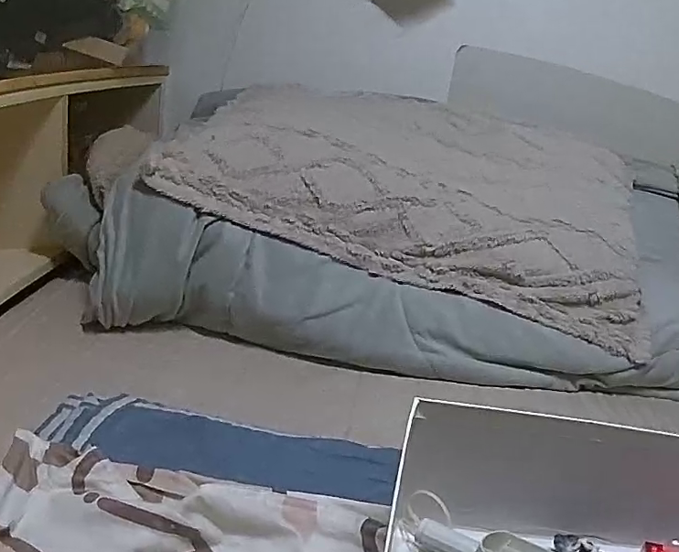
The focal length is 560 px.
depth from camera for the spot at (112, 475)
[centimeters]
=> Maybe 39.0 centimetres.
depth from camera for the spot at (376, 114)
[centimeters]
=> Maybe 86.8 centimetres.
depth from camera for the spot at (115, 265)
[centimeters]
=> Maybe 64.9 centimetres.
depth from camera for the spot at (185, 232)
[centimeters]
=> Maybe 66.6 centimetres.
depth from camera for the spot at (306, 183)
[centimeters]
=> Maybe 70.5 centimetres.
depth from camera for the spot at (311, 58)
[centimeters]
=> Maybe 104.1 centimetres.
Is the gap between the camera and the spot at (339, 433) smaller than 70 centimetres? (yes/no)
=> Yes
